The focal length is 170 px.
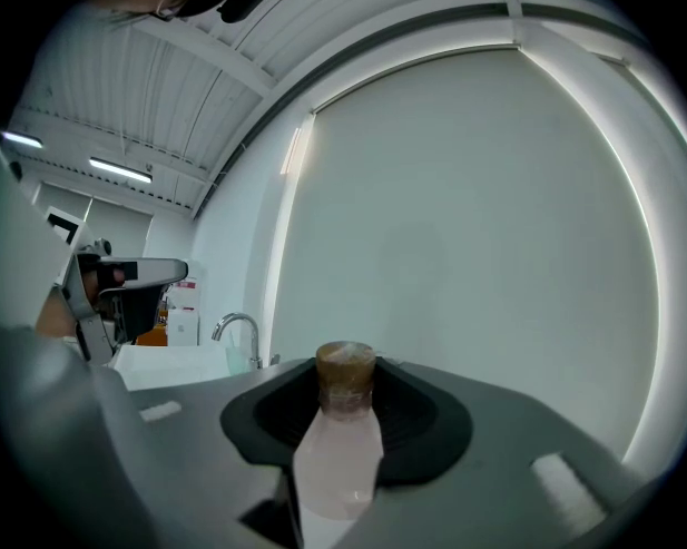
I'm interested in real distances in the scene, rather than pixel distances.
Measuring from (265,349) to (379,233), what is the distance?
2.498ft

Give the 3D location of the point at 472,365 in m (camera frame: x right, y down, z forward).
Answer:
(0.330, 0.236, 0.335)

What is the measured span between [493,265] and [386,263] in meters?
0.305

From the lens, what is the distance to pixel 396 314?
18.81 inches

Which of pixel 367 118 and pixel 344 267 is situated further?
pixel 367 118

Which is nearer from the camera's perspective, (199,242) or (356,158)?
(356,158)

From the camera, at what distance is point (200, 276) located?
4.387ft

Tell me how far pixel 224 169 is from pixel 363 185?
8.089 feet

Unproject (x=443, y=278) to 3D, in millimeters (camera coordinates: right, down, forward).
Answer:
(273, 12, 417)

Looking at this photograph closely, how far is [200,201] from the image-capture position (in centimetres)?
253.0

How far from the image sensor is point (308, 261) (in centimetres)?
73.3

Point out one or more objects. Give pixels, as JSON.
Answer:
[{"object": "small pale pink bottle", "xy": [337, 448]}]

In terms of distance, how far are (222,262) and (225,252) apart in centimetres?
7.5

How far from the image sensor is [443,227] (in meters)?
0.434

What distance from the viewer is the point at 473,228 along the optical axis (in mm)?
385

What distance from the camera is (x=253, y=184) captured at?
967 mm

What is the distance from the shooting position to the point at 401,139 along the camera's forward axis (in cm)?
55.9

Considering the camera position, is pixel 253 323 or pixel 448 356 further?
pixel 253 323
